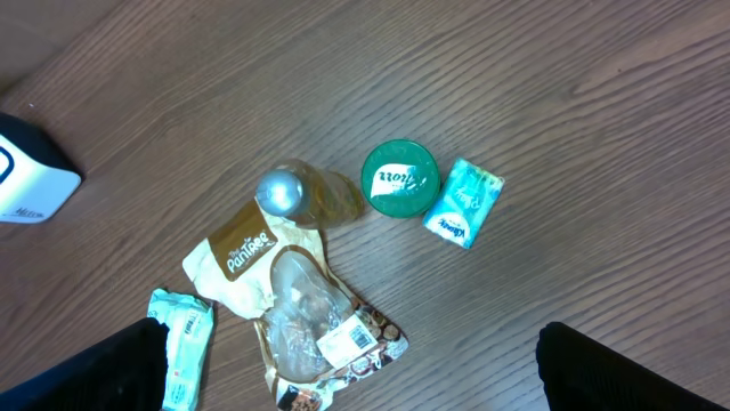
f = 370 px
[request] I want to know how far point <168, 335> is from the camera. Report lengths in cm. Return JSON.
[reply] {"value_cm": 40.8}
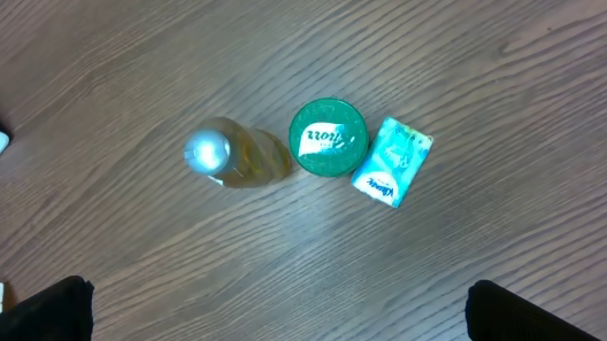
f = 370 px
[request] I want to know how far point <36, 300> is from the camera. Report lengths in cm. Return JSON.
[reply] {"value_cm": 7.6}
